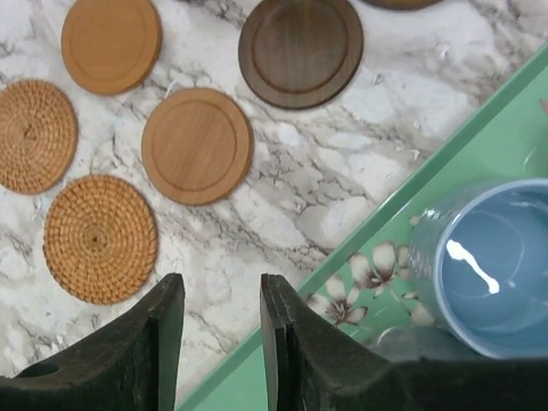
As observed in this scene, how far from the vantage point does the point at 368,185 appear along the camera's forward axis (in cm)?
32.2

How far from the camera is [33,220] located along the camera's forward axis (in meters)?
0.38

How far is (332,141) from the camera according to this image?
1.076 ft

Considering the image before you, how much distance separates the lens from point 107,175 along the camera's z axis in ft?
1.18

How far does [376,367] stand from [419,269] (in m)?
0.20

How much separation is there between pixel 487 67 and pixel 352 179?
0.369 ft

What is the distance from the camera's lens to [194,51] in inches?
13.77

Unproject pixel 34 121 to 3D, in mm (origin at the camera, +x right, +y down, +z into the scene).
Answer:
(-205, -72, 373)

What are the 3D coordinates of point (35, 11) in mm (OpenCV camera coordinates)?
(-207, -168, 380)

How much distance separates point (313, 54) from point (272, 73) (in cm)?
3.2

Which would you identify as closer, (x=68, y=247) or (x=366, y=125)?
(x=366, y=125)

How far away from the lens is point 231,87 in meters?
0.34

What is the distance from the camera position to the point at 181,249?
0.35 m

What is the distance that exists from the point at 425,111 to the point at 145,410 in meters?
0.28

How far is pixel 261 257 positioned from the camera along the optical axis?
337mm

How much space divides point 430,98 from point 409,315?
149 millimetres

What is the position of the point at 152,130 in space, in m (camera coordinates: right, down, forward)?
(-0.096, -0.059, 0.350)

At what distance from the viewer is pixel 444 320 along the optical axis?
229 mm

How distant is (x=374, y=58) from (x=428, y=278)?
165mm

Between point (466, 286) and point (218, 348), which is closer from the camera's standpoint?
point (466, 286)

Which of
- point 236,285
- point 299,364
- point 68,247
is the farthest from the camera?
point 68,247

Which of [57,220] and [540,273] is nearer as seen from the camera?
[540,273]

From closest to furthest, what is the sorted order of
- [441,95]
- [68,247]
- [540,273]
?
[540,273] < [441,95] < [68,247]
